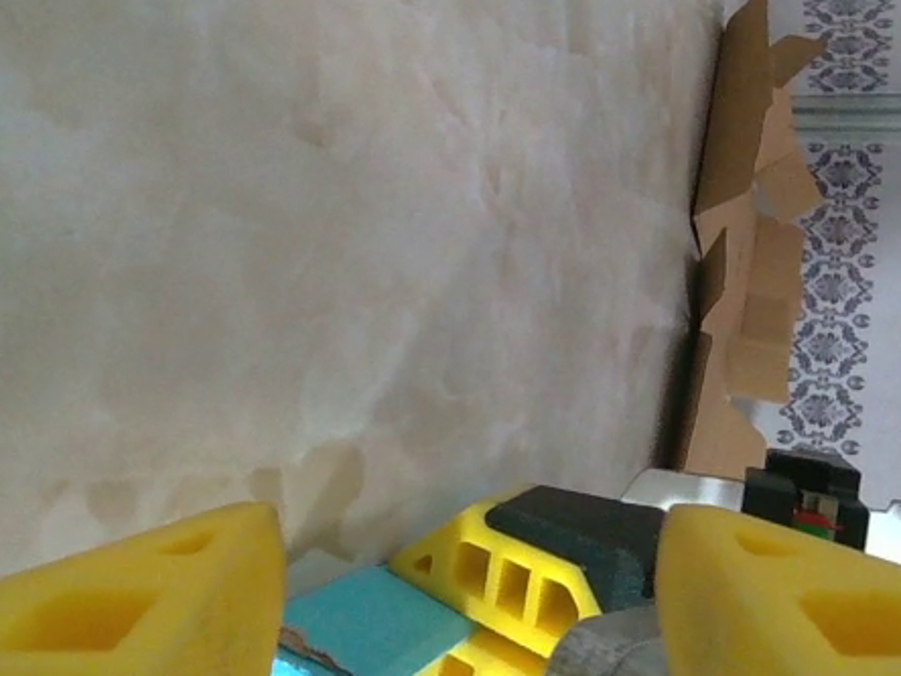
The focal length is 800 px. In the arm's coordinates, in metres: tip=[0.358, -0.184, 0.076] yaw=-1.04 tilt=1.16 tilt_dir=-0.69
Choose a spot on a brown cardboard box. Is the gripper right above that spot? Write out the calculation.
Brown cardboard box: pixel (751, 161)
Spot straight below the gripper: (97, 455)
Error right in the picture ≈ 0.404 m
Error up in the picture ≈ 0.039 m
Picture right, in the arm's axes = (cos(yaw), sin(yaw)) = (cos(-1.04), sin(-1.04)) = (0.506, -0.862)
Picture up, in the arm's axes = (-sin(yaw), cos(yaw)) = (0.862, 0.506)
Move = error right × picture right + error up × picture up = 0.404 × (0.506, -0.862) + 0.039 × (0.862, 0.506) = (0.238, -0.329) m
Goal = tip + move = (0.358, -0.184) + (0.238, -0.329) = (0.596, -0.513) m
Length of the move = √(0.238² + (-0.329)²) = 0.406 m
Lined up (within 0.02 m)? 0.406 ≥ 0.02, so no
